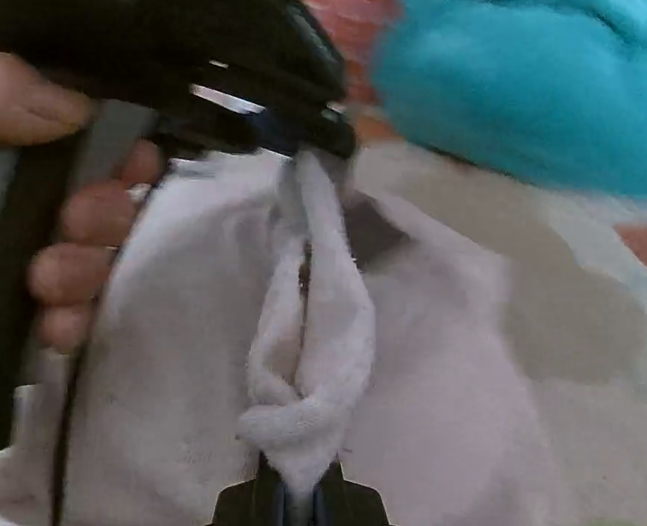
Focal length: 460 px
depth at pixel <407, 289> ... 9.2 inches
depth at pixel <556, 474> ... 6.9 inches
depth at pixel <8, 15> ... 2.8 inches
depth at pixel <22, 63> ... 3.3 inches
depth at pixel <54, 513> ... 7.1 inches
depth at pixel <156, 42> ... 3.7 inches
